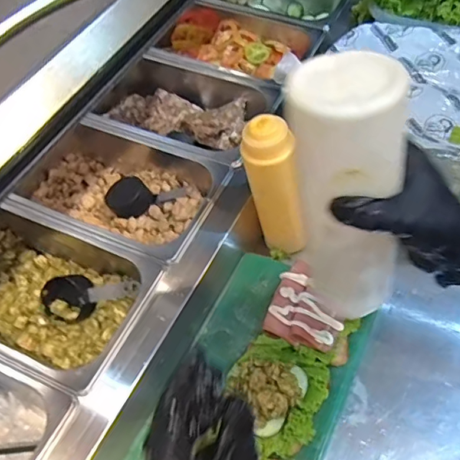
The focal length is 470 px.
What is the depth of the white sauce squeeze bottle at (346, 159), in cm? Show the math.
Endpoints: (346, 51), (346, 318)
Real size ~ 20.8 cm
Size in pixels = 318 - 51 = 267 px
Distance from the camera = focal length * real size / size in pixels = 470 * 20.8 / 267 = 36.6 cm
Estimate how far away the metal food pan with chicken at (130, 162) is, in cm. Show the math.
Endpoints: (2, 207), (235, 171)
Real size ~ 35.0 cm
Size in pixels = sqrt((235 - 2)**2 + (207 - 171)**2) = 236 px
Distance from the camera = focal length * real size / size in pixels = 470 * 35.0 / 236 = 69.7 cm
